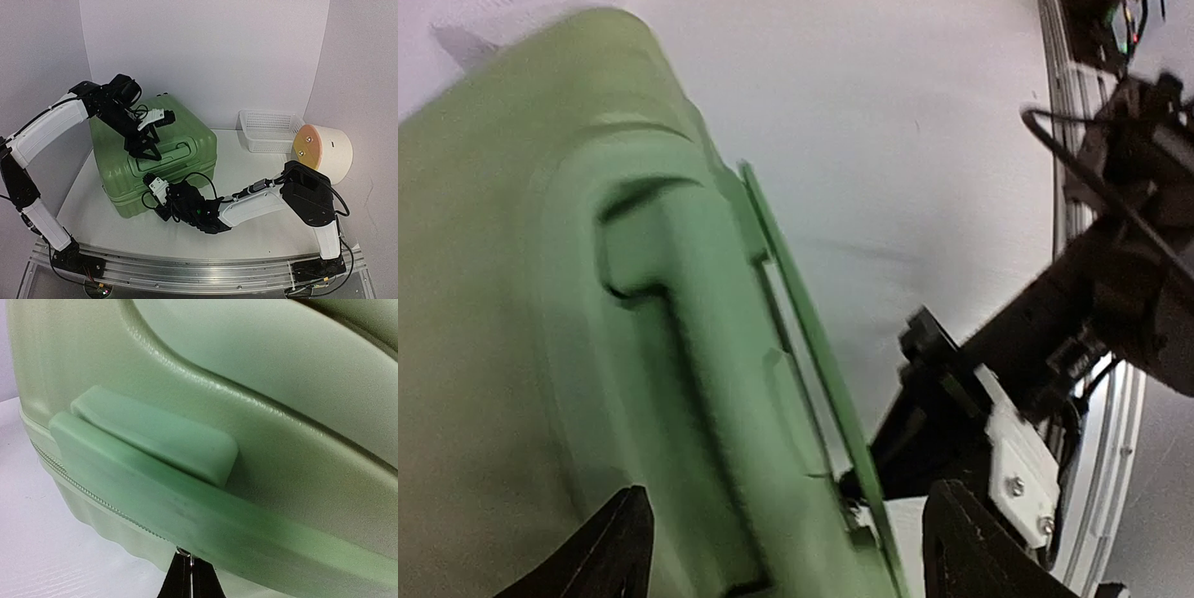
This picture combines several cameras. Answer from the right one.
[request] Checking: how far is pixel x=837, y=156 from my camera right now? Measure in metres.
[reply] 0.388 m
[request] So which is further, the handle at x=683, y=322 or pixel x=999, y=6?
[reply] pixel x=999, y=6
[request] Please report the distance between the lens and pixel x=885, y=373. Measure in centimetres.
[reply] 35.5 cm
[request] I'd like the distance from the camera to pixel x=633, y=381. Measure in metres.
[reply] 0.132 m
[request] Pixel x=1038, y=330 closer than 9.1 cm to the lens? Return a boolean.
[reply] false
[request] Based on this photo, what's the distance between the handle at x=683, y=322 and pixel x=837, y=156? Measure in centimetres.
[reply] 29.6 cm
